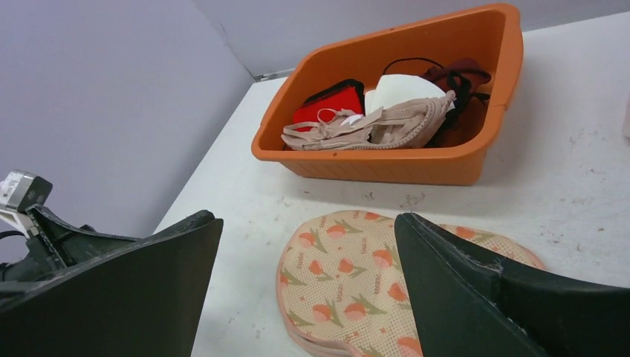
The estimated depth of pixel column 197, row 106 from the camera is eighty-eight centimetres.
The camera sees pixel column 79, row 214 at a depth of sixty-eight centimetres.
The distance between the lens and pixel column 593, row 248 is thirty-two centimetres.
